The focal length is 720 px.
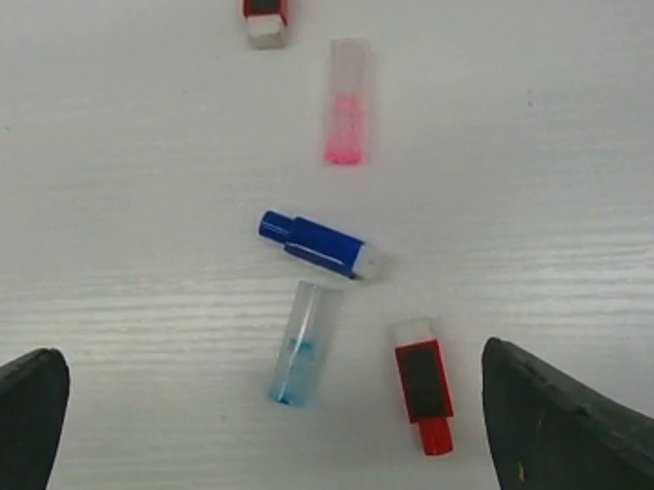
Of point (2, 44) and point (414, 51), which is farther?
point (2, 44)

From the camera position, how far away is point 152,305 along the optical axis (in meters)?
0.238

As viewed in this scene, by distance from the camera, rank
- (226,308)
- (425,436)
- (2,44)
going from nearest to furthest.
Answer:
(425,436) → (226,308) → (2,44)

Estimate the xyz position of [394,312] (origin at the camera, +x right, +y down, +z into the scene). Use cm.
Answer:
(2.1, 2.1, 22.8)

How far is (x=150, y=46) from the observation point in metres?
0.252

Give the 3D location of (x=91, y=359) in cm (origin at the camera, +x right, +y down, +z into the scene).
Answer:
(-7.9, 3.9, 23.8)

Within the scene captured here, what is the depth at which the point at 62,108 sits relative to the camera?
0.253 m

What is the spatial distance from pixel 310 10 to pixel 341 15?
0.011 metres

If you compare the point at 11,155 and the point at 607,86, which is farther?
the point at 11,155

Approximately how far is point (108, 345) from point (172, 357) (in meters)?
0.023

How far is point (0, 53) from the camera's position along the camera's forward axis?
259mm

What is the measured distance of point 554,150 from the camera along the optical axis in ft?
0.750

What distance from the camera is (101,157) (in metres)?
0.248

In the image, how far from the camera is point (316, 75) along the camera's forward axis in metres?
0.242

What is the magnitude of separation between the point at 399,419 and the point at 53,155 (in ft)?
0.489

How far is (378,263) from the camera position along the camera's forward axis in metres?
0.223

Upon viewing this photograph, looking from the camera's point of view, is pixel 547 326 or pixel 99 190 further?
pixel 99 190

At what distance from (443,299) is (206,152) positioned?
0.304 feet

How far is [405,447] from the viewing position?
22.1cm

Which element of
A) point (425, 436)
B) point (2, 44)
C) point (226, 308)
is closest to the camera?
point (425, 436)

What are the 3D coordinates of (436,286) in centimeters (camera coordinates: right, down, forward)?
(3.4, 1.3, 22.7)

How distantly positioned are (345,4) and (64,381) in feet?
0.520

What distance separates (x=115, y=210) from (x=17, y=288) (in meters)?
0.044
